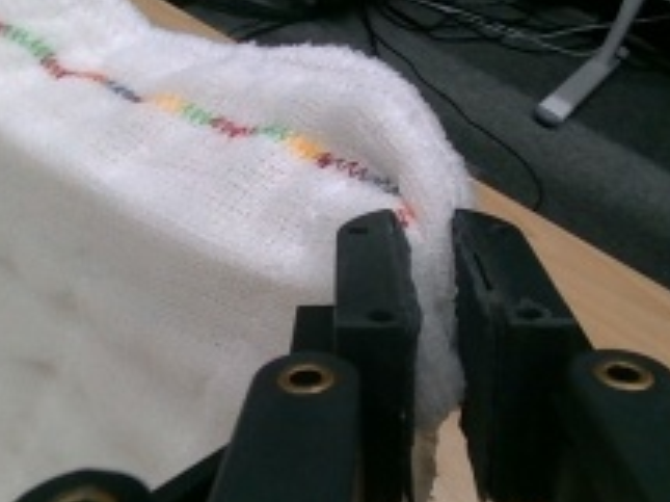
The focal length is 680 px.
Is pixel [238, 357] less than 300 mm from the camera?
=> Yes.
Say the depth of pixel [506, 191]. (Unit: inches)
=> The depth is 55.0 in.
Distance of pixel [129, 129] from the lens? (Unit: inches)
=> It's roughly 6.2 in from the lens.
